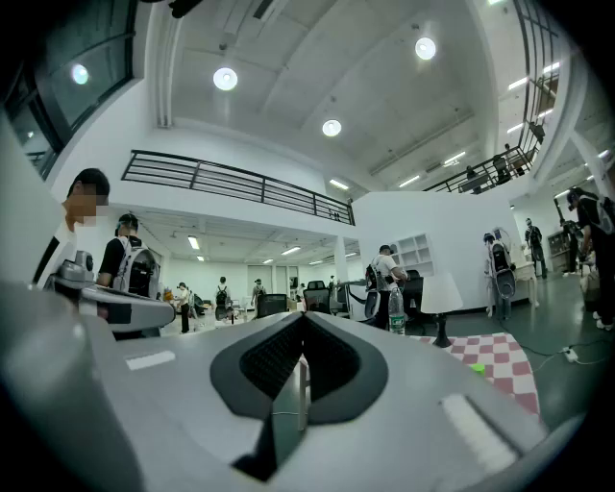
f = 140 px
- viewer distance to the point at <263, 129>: 3.35 meters
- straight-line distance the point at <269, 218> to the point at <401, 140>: 5.57 meters
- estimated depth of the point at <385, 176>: 5.98 meters
